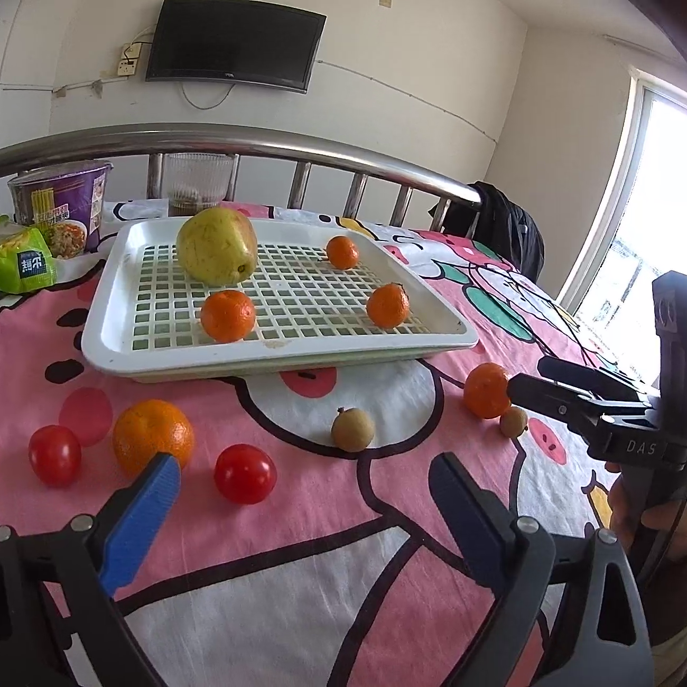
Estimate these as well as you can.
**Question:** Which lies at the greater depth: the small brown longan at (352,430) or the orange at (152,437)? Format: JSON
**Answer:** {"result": "small brown longan"}

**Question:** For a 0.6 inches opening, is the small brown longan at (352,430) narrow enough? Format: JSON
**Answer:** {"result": false}

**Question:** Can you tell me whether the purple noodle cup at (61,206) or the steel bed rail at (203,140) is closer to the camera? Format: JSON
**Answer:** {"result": "purple noodle cup"}

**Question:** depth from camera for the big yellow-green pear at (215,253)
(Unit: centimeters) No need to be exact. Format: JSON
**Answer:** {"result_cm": 24}

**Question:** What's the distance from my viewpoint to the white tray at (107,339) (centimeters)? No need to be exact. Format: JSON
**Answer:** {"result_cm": 17}

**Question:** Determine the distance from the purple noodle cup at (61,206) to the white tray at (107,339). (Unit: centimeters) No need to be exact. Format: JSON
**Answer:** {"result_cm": 20}

